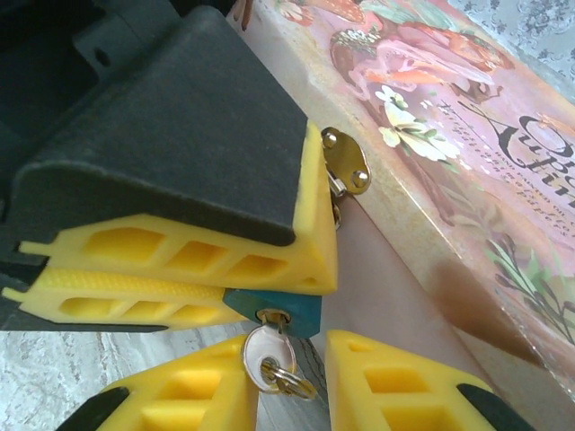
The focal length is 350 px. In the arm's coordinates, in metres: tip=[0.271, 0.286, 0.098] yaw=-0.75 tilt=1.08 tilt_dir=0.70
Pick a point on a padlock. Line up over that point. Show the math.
Padlock: at (289, 309)
Going straight down, the gripper lands at: (292, 348)
Error right in the image ≈ -0.005 m
Error up in the image ≈ 0.004 m
Image right, in the arm's axes = (cos(yaw), sin(yaw)) = (cos(-0.75), sin(-0.75)) = (0.732, -0.682)
Image up, in the arm's axes = (-sin(yaw), cos(yaw)) = (0.682, 0.732)
Move = error right * image right + error up * image up = -0.005 * (0.732, -0.682) + 0.004 * (0.682, 0.732) = (-0.001, 0.006) m
Goal = tip + move = (0.271, 0.286) + (-0.001, 0.006) = (0.270, 0.292) m
Length of the move = sqrt((-0.001)^2 + 0.006^2) = 0.006 m
Lined up to begin with (within 0.02 m)? 0.006 < 0.02, so yes
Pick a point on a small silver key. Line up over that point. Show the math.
Small silver key: at (266, 355)
Going straight down, the gripper lands at: (292, 348)
Error right in the image ≈ -0.009 m
Error up in the image ≈ -0.005 m
Image right, in the arm's axes = (cos(yaw), sin(yaw)) = (cos(-0.75), sin(-0.75)) = (0.732, -0.682)
Image up, in the arm's axes = (-sin(yaw), cos(yaw)) = (0.682, 0.732)
Move = error right * image right + error up * image up = -0.009 * (0.732, -0.682) + (-0.005) * (0.682, 0.732) = (-0.010, 0.002) m
Goal = tip + move = (0.271, 0.286) + (-0.010, 0.002) = (0.261, 0.288) m
Length of the move = sqrt((-0.010)^2 + 0.002^2) = 0.010 m
Lined up to begin with (within 0.02 m)? 0.010 < 0.02, so yes
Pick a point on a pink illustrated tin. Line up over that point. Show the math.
Pink illustrated tin: at (449, 134)
Going straight down, the gripper lands at: (292, 348)
Error right in the image ≈ 0.052 m
Error up in the image ≈ 0.069 m
Image right, in the arm's axes = (cos(yaw), sin(yaw)) = (cos(-0.75), sin(-0.75)) = (0.732, -0.682)
Image up, in the arm's axes = (-sin(yaw), cos(yaw)) = (0.682, 0.732)
Move = error right * image right + error up * image up = 0.052 * (0.732, -0.682) + 0.069 * (0.682, 0.732) = (0.085, 0.015) m
Goal = tip + move = (0.271, 0.286) + (0.085, 0.015) = (0.356, 0.301) m
Length of the move = sqrt(0.085^2 + 0.015^2) = 0.086 m
Lined up to begin with (within 0.02 m)? 0.086 >= 0.02, so no
